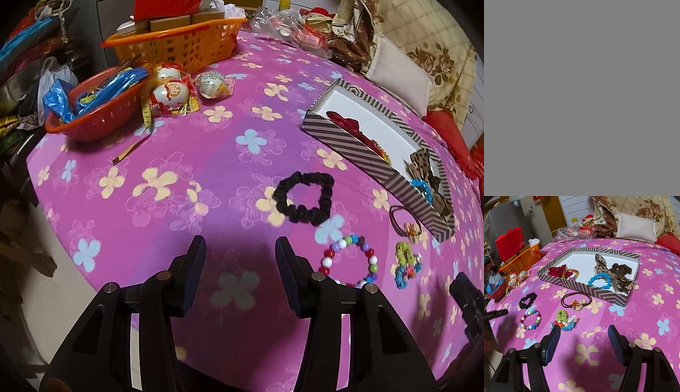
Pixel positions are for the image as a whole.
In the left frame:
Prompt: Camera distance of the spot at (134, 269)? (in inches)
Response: 5.4

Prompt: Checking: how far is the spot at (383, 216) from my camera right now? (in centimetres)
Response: 18.8

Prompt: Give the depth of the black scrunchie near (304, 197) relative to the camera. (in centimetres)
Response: 19.0

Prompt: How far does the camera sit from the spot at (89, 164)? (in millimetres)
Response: 189

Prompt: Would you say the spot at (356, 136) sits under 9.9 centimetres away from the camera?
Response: no

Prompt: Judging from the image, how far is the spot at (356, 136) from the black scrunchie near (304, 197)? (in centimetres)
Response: 13.8

